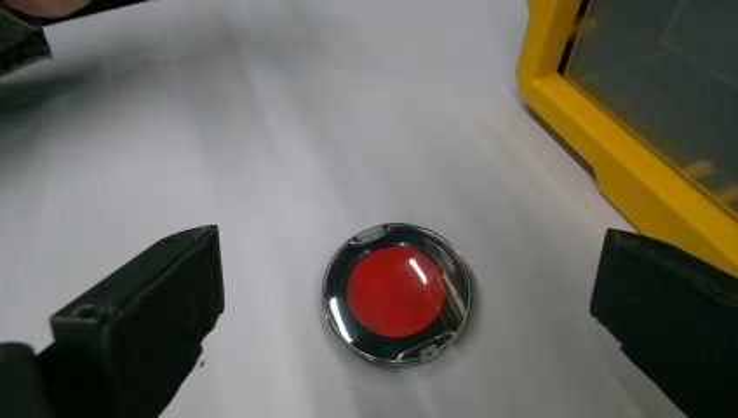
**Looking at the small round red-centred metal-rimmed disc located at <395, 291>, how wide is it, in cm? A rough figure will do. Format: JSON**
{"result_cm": 4}

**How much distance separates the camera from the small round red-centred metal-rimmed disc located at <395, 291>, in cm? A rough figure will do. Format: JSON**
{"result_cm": 16}

